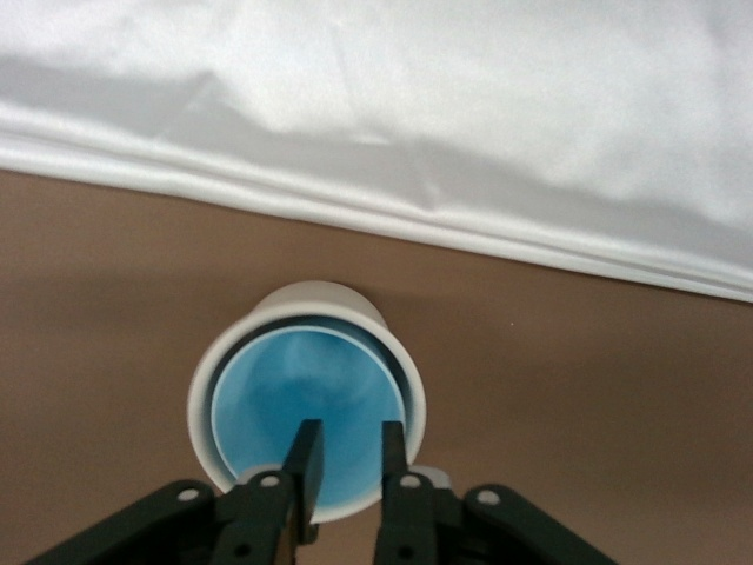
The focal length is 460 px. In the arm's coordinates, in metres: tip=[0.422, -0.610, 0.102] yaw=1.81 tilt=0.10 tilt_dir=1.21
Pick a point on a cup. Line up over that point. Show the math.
Cup: pixel (314, 353)
Going straight down, the gripper lands at: (348, 386)
Gap right in the picture ≈ -0.018 m
Gap up in the picture ≈ 0.017 m
Picture right, in the arm's axes = (cos(yaw), sin(yaw)) = (cos(1.81), sin(1.81)) = (-0.237, 0.972)
Picture up, in the arm's axes = (-sin(yaw), cos(yaw)) = (-0.972, -0.237)
Move = gap right × picture right + gap up × picture up = -0.018 × (-0.237, 0.972) + 0.017 × (-0.972, -0.237) = (-0.012, -0.022) m
New position = tip + move = (0.422, -0.610) + (-0.012, -0.022) = (0.410, -0.632) m
Length of the move = √((-0.012)² + (-0.022)²) = 0.025 m
Lined up before the move (within 0.02 m)? 0.025 ≥ 0.02, so no
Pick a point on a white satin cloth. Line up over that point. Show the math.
White satin cloth: pixel (573, 135)
Going straight down, the gripper lands at: (348, 386)
Gap right in the picture ≈ 0.129 m
Gap up in the picture ≈ 0.129 m
Picture right, in the arm's axes = (cos(yaw), sin(yaw)) = (cos(1.81), sin(1.81)) = (-0.237, 0.972)
Picture up, in the arm's axes = (-sin(yaw), cos(yaw)) = (-0.972, -0.237)
Move = gap right × picture right + gap up × picture up = 0.129 × (-0.237, 0.972) + 0.129 × (-0.972, -0.237) = (-0.156, 0.095) m
New position = tip + move = (0.422, -0.610) + (-0.156, 0.095) = (0.266, -0.515) m
Length of the move = √((-0.156)² + 0.095²) = 0.183 m
Lined up before the move (within 0.02 m)? 0.183 ≥ 0.02, so no
